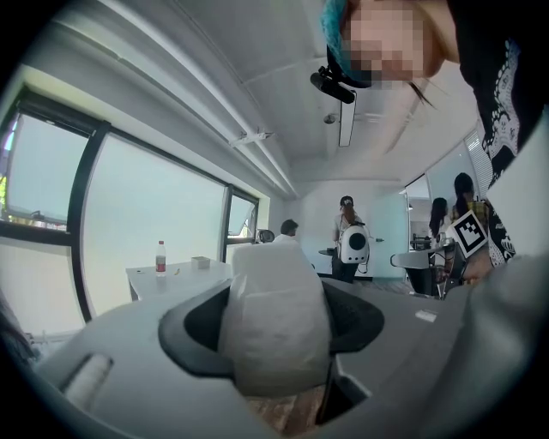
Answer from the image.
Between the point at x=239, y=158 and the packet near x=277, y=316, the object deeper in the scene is the point at x=239, y=158.
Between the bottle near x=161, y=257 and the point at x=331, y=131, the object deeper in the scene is the point at x=331, y=131.
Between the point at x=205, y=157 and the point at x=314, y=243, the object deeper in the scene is the point at x=314, y=243.
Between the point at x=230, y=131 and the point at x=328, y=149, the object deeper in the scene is the point at x=328, y=149.
